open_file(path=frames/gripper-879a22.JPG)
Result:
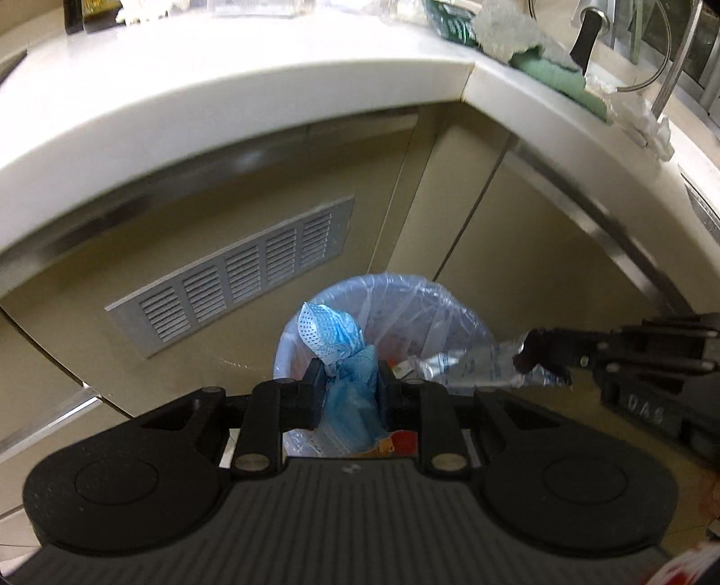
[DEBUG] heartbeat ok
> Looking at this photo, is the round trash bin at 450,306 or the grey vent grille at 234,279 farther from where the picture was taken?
The round trash bin.
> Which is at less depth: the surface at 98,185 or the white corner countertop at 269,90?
The surface at 98,185.
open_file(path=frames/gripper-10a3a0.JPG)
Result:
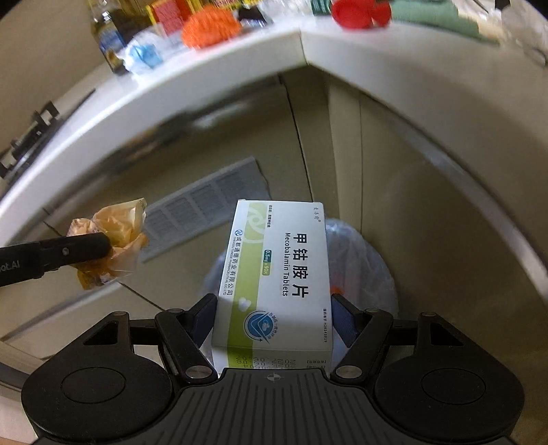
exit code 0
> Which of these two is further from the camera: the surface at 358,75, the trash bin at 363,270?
The trash bin at 363,270.
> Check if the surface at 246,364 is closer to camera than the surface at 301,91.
Yes.
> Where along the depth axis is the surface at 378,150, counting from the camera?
219mm.
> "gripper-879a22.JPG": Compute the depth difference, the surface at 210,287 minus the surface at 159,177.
104mm.
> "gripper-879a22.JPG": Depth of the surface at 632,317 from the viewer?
223mm.
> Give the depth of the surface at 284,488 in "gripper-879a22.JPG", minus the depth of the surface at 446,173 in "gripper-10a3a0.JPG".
-87mm.
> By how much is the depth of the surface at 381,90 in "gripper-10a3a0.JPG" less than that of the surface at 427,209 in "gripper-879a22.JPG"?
248mm.
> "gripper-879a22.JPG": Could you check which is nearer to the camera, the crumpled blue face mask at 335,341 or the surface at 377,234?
The crumpled blue face mask at 335,341.
